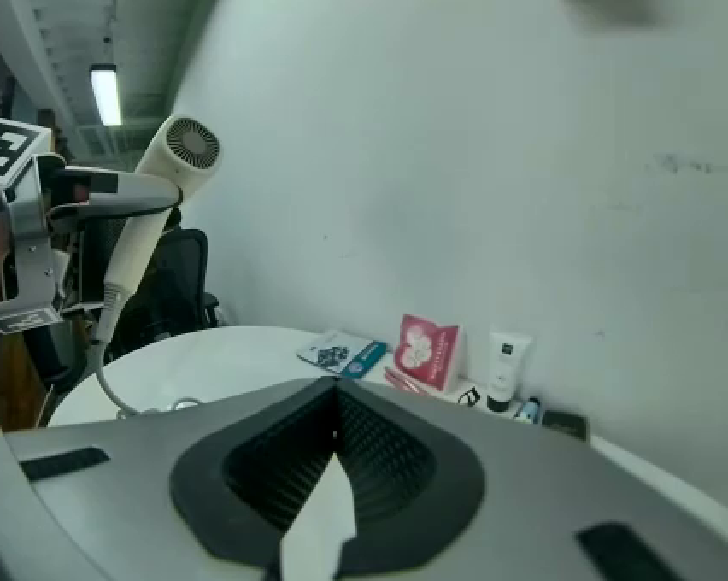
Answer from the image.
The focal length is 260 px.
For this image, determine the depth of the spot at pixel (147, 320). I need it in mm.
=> 803 millimeters, roughly.
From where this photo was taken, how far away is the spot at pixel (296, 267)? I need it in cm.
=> That's 66.6 centimeters.
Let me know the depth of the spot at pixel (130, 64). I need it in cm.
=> Somewhere near 115.6 centimeters.
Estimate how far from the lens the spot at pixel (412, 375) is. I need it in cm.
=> That's 41.2 centimeters.
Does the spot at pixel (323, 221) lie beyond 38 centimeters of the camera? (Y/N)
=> Y
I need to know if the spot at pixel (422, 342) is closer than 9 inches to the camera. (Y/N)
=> N
